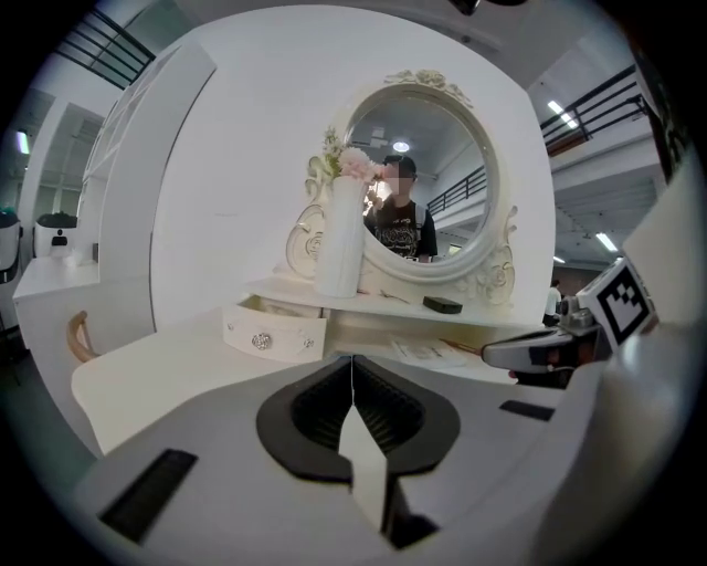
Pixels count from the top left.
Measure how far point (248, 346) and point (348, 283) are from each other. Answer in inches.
8.0 inches
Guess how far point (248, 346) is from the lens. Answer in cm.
21.8 centimetres.
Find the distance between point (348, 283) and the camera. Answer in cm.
I'd say 31.6 centimetres.
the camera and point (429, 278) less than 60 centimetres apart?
yes
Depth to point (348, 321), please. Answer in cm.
Estimated at 40.6 centimetres.
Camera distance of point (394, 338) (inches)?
13.9 inches from the camera.
